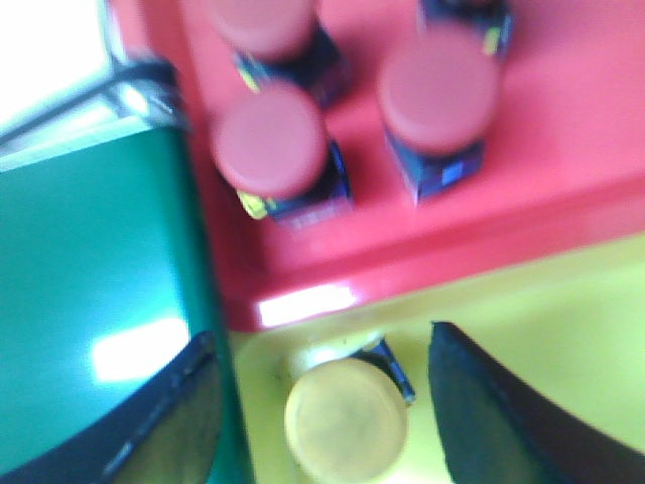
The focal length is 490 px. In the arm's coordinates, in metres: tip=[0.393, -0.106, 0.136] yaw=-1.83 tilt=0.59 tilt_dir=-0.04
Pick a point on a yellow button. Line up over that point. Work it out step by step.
Yellow button: at (346, 413)
Going straight down, the gripper lands at: (351, 359)
Offset right in the picture ≈ -0.002 m
Offset up in the picture ≈ -0.016 m
Picture right, in the arm's axes = (cos(yaw), sin(yaw)) = (cos(-1.83), sin(-1.83)) = (-0.256, -0.967)
Picture up, in the arm's axes = (-sin(yaw), cos(yaw)) = (0.967, -0.256)
Move = offset right * picture right + offset up * picture up = -0.002 * (-0.256, -0.967) + (-0.016) * (0.967, -0.256) = (-0.015, 0.006) m
New position = tip + move = (0.393, -0.106) + (-0.015, 0.006) = (0.378, -0.100) m
Length of the move = sqrt((-0.015)^2 + 0.006^2) = 0.016 m
Already lined up (within 0.02 m)? 0.016 < 0.02, so yes
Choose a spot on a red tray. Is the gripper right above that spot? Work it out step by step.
Red tray: at (558, 186)
Going straight down, the gripper lands at: (351, 359)
Offset right in the picture ≈ 0.090 m
Offset up in the picture ≈ 0.073 m
Picture right, in the arm's axes = (cos(yaw), sin(yaw)) = (cos(-1.83), sin(-1.83)) = (-0.256, -0.967)
Picture up, in the arm's axes = (-sin(yaw), cos(yaw)) = (0.967, -0.256)
Move = offset right * picture right + offset up * picture up = 0.090 * (-0.256, -0.967) + 0.073 * (0.967, -0.256) = (0.048, -0.106) m
New position = tip + move = (0.393, -0.106) + (0.048, -0.106) = (0.441, -0.212) m
Length of the move = sqrt(0.048^2 + (-0.106)^2) = 0.116 m
Lined up (within 0.02 m)? 0.116 >= 0.02, so no
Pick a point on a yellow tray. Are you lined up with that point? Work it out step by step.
Yellow tray: at (560, 318)
Going straight down, the gripper lands at: (351, 359)
Offset right in the picture ≈ 0.086 m
Offset up in the picture ≈ 0.014 m
Picture right, in the arm's axes = (cos(yaw), sin(yaw)) = (cos(-1.83), sin(-1.83)) = (-0.256, -0.967)
Picture up, in the arm's axes = (-sin(yaw), cos(yaw)) = (0.967, -0.256)
Move = offset right * picture right + offset up * picture up = 0.086 * (-0.256, -0.967) + 0.014 * (0.967, -0.256) = (-0.008, -0.087) m
New position = tip + move = (0.393, -0.106) + (-0.008, -0.087) = (0.385, -0.193) m
Length of the move = sqrt((-0.008)^2 + (-0.087)^2) = 0.087 m
Lined up (within 0.02 m)? 0.087 >= 0.02, so no
